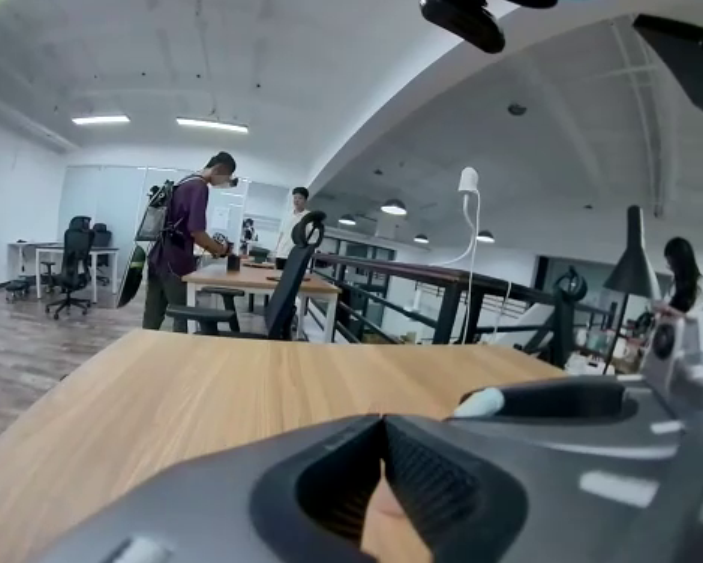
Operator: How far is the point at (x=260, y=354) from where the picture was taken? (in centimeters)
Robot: 45.2 cm
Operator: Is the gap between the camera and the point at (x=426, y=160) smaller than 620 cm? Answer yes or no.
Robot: yes
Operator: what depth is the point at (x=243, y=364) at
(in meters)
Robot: 0.397 m
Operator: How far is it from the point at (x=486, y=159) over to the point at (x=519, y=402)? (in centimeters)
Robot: 481.2 cm
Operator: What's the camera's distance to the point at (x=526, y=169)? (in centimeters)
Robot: 333.8 cm
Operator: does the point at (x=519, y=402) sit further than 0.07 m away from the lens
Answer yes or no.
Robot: yes
